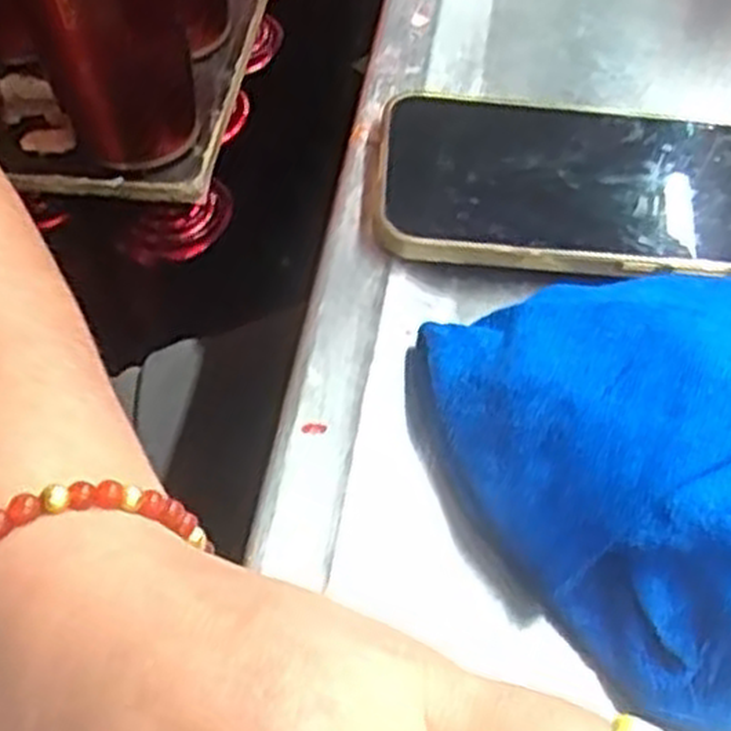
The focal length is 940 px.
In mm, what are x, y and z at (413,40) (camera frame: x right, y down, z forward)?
(20, -130, 382)

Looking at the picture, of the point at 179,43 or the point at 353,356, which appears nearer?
the point at 353,356

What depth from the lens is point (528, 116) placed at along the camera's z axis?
34.9 centimetres

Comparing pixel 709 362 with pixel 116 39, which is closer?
pixel 709 362

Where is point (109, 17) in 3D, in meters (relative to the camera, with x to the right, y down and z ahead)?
(-0.127, -0.175, 0.492)

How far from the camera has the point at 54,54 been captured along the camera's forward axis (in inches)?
21.16

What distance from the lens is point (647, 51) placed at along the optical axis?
0.391 m

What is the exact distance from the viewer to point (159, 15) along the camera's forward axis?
526mm

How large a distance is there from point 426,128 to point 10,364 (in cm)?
17.6

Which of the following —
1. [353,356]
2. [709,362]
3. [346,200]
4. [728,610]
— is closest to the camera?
[728,610]

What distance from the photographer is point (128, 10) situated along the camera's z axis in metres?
0.493

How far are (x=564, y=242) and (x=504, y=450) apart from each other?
0.085 metres

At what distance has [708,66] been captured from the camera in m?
0.386

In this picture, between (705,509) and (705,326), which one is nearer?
(705,509)

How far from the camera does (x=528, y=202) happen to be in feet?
1.046

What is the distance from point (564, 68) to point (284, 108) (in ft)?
1.568

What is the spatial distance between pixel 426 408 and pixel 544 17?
0.210 m

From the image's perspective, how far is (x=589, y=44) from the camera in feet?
1.284

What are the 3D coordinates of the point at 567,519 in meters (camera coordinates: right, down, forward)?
(0.052, 0.039, 0.237)

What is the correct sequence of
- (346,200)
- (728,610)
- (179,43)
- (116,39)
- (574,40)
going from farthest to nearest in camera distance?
(179,43) → (116,39) → (574,40) → (346,200) → (728,610)

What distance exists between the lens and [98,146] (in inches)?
22.79

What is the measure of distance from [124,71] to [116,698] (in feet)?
1.405

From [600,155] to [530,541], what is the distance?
154mm
